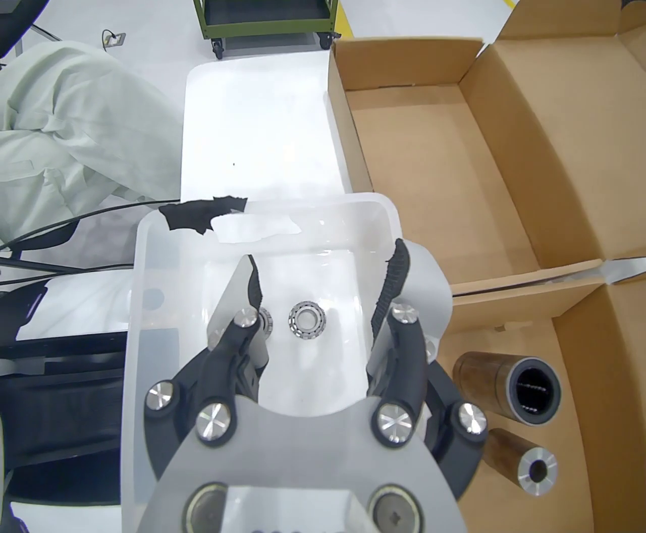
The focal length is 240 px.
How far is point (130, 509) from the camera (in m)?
0.125
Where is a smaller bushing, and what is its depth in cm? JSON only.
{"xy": [522, 461], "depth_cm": 17.2}
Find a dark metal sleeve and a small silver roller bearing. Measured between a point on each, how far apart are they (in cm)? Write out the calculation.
Dark metal sleeve: at (507, 385), depth ≈ 17.1 cm
Small silver roller bearing: at (306, 318), depth ≈ 24.8 cm
Offset across the image ≈ 15.7 cm
Depth offset = 24.8 - 17.1 = 7.7 cm
Distance = √(offset across the image² + depth offset²) = √(15.7² + 7.7²) = 17.5 cm
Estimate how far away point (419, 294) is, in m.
0.092
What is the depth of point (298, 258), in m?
0.271
